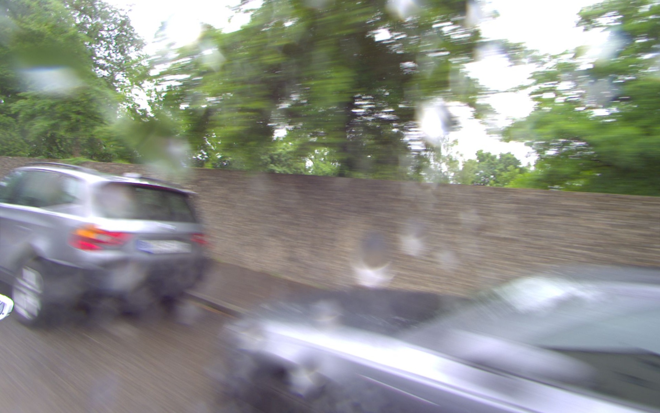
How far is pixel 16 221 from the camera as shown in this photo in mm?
3653

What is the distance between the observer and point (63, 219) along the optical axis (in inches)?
130

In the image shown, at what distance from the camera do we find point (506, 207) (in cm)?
518

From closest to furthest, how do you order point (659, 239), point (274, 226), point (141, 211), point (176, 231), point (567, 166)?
point (141, 211), point (176, 231), point (659, 239), point (274, 226), point (567, 166)

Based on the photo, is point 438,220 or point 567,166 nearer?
point 438,220

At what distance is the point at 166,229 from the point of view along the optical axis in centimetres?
381

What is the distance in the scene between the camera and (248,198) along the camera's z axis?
7.86 meters

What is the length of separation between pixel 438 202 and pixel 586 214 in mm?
2018

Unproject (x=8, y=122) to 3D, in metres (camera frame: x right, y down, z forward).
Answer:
(-16.53, -4.59, 17.33)

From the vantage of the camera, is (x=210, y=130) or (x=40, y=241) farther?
(x=210, y=130)

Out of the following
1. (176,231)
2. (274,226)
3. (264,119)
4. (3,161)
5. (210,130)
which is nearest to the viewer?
(176,231)

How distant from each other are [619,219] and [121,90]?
8.44 meters

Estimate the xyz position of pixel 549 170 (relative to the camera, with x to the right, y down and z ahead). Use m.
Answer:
(7.44, -1.50, 11.57)

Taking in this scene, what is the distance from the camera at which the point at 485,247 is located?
524 cm

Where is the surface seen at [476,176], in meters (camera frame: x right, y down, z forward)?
(22.02, -5.74, 51.33)

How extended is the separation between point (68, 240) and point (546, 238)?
229 inches

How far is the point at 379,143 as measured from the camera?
27.8ft

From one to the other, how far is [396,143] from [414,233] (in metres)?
3.32

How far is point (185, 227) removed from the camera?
3.97m

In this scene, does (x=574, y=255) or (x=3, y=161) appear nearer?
(x=574, y=255)

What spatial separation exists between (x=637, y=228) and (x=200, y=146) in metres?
8.31

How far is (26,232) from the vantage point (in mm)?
3579

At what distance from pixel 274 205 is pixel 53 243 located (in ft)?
14.6
